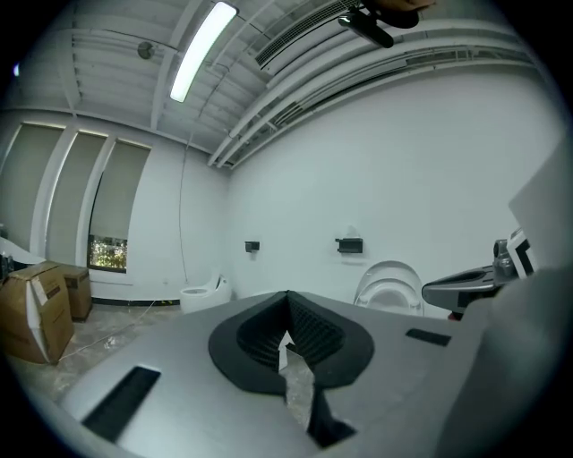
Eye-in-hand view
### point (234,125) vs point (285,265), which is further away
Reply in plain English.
Of point (234,125) and point (285,265), the camera is farther from point (234,125).

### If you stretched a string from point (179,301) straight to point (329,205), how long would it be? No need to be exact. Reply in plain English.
Taking depth into account, point (179,301) and point (329,205) are 8 ft apart.

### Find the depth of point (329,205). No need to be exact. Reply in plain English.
Point (329,205) sits 3 ft from the camera.

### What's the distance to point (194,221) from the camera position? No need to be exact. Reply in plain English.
From where the picture was taken, point (194,221) is about 7 ft away.

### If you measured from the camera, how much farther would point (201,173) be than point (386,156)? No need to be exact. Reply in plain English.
The front-to-back separation from point (386,156) back to point (201,173) is 5 ft.

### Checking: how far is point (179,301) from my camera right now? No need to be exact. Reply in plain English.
The camera sees point (179,301) at a depth of 5 ft.

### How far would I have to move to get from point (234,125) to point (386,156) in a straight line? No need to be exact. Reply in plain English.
Between point (234,125) and point (386,156), the distance is 7 ft.

